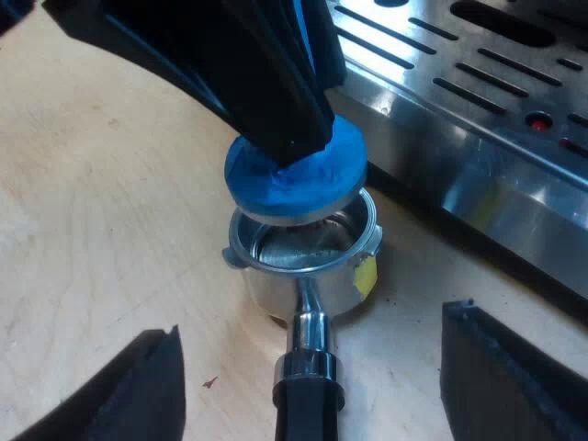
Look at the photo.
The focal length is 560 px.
Camera-to-holder located at [276, 276] range? -> 20.7 centimeters
what depth is the blue tamper located at [294, 179] at -> 18.5 centimeters
What depth would a depth sensor at the camera report for pixel [302, 418]? -> 18.7 centimeters
